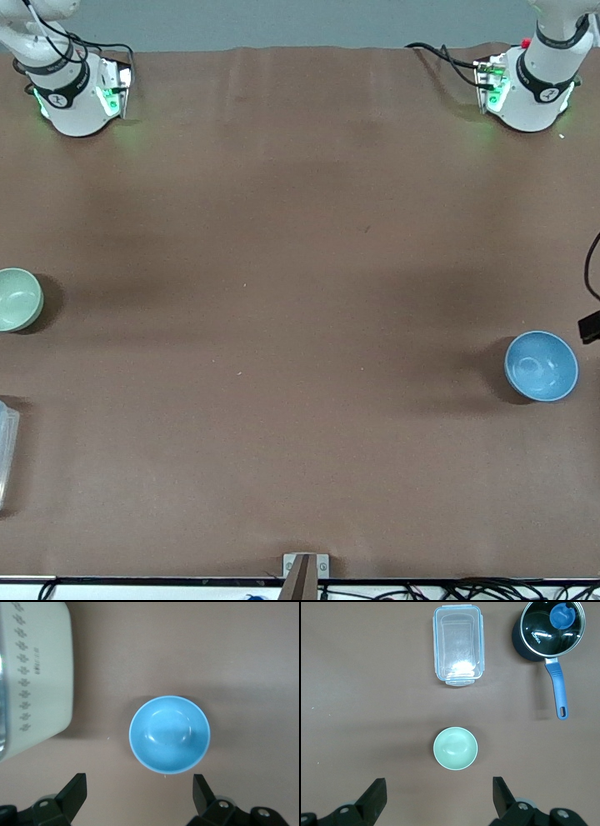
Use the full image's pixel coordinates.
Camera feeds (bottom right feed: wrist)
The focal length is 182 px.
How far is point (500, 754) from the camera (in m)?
0.60
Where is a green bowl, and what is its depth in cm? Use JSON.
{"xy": [455, 748], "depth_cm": 58.5}
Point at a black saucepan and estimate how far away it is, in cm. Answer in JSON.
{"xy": [548, 631], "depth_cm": 47.5}
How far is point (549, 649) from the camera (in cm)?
48.7
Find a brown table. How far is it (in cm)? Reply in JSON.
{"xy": [366, 695], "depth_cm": 58.5}
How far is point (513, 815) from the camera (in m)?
0.10
